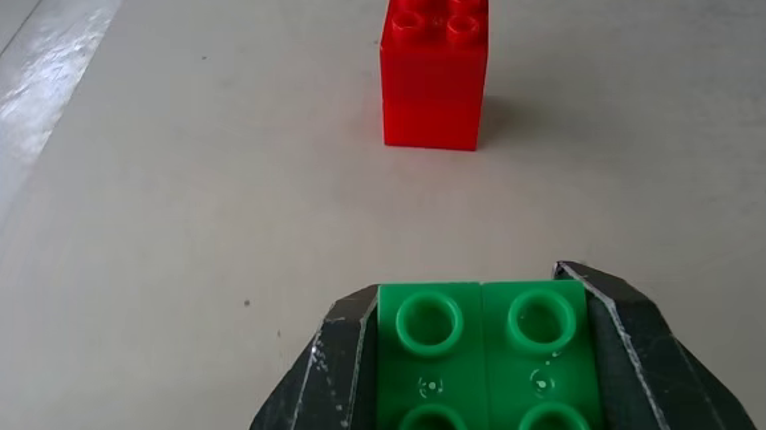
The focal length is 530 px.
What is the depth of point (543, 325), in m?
0.081
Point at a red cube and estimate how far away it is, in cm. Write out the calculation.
Pixel: (434, 39)
Endpoints: (382, 62), (485, 69)
Size in pixels = sqrt((485 - 382)^2 + (69 - 62)^2) = 103 px
Physical size ≈ 3.0 cm
Distance = focal length * physical size / size in pixels = 530 * 3.0 / 103 = 15.4 cm
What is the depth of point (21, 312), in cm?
14.4
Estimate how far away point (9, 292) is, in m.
0.147
